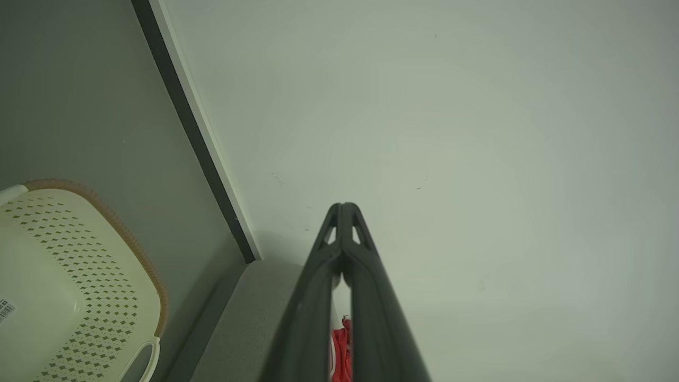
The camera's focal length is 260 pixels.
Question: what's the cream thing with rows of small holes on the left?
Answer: It's a plastic basket.

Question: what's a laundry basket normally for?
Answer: It's used for holding and carrying clothes.

Question: From this vantage point, how far off is pixel (594,168) (centimetres)? Use a full sentence.
Answer: Relative to the camera, pixel (594,168) sits at a depth of 58.5 centimetres.

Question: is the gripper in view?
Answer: Yes, it is.

Question: Compute the depth of pixel (567,232) in camera coordinates. Report lengths in centimetres. Tell me briefly.
Answer: Pixel (567,232) sits 68.4 centimetres from the camera.

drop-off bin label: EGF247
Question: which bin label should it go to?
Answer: It should go to the bin labelled EGF247.

Question: Work out how far pixel (128,219) is from the camera's viewpoint. Report lengths in centimetres. Tell me briefly.
Answer: In camera coordinates, pixel (128,219) has a depth of 51.4 centimetres.

Question: Does the spot near (249,324) fall at a range of less than 40 centimetres from the camera?
Answer: No

